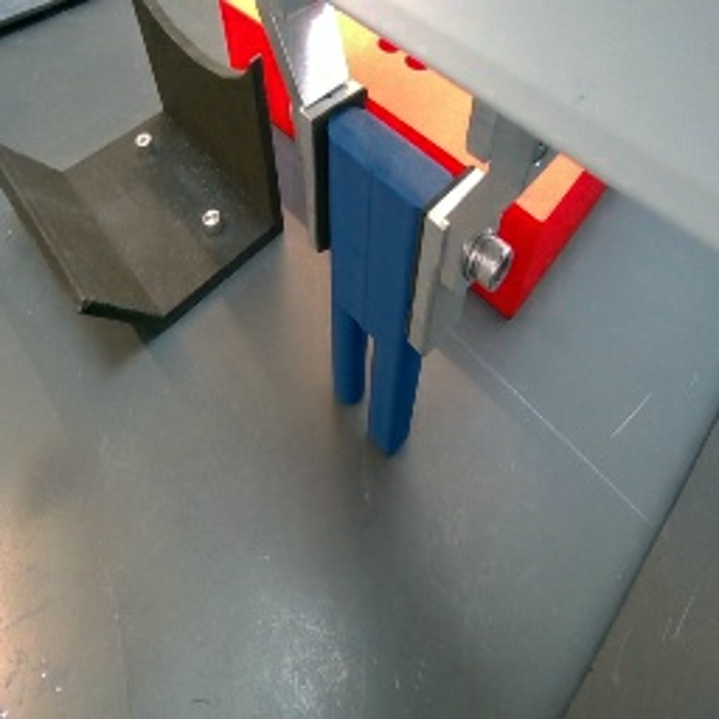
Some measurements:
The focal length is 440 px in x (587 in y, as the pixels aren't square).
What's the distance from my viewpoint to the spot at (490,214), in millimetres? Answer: 104 mm
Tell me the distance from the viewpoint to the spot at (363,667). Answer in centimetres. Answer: 15.5 cm
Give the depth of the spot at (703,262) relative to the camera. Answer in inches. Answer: 9.5 in
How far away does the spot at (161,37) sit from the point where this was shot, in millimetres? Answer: 242 mm
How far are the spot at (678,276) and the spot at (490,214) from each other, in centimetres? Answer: 19.6 cm
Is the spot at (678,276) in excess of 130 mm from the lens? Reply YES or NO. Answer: YES
